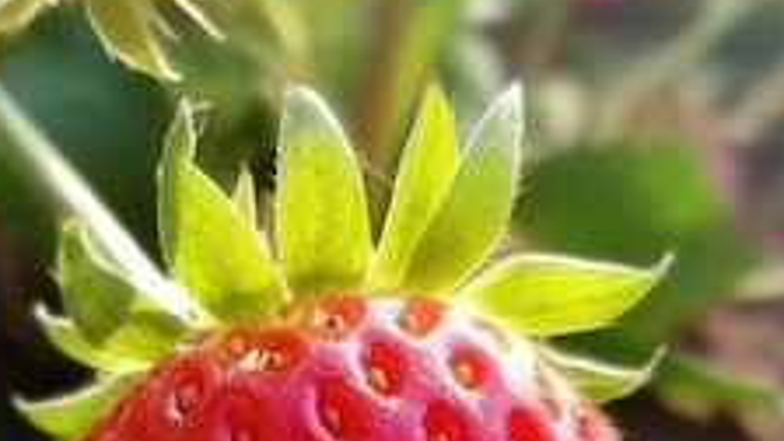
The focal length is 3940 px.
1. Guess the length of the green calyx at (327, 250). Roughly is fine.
3 cm
